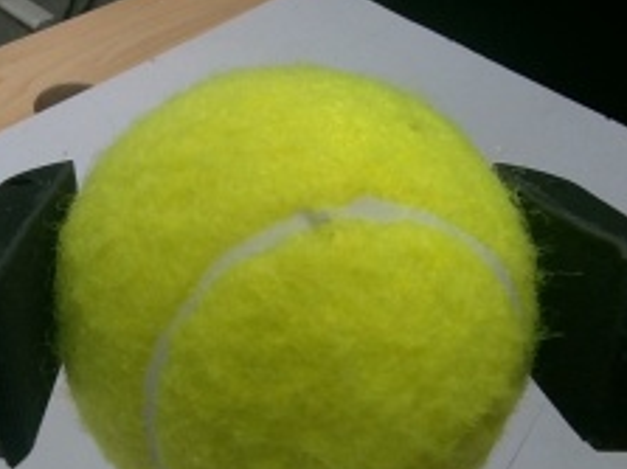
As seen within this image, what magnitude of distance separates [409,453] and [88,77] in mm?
408

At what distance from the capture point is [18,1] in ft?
5.298

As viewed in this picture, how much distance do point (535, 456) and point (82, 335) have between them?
9.42 inches

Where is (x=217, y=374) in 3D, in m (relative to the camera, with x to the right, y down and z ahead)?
(-0.009, 0.013, 0.055)

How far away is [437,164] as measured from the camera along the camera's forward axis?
6.4 centimetres

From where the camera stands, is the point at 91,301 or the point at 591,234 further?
the point at 591,234

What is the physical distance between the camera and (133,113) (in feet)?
1.169

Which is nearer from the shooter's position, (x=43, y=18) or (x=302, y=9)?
(x=302, y=9)

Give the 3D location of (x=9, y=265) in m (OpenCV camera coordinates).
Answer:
(-0.037, 0.004, 0.071)

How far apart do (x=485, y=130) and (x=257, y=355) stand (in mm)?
388

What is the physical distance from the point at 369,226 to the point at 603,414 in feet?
0.164

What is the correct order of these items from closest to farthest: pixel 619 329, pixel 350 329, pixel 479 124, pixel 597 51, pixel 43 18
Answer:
pixel 350 329
pixel 619 329
pixel 479 124
pixel 597 51
pixel 43 18

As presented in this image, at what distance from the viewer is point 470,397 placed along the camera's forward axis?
2.45 inches

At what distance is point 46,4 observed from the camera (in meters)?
1.655

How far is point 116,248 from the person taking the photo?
0.059m

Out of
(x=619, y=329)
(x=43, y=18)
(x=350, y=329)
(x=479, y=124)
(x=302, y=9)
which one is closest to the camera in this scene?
(x=350, y=329)

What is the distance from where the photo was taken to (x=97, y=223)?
6.2 centimetres

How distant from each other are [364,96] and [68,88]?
380 mm

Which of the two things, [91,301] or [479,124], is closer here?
[91,301]

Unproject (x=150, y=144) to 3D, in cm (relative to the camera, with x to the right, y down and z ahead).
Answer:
(-1.7, -0.9, 6.2)

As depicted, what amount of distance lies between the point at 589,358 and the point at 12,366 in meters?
0.076

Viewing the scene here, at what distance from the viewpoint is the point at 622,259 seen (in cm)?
8.1

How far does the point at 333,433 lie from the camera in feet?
0.185
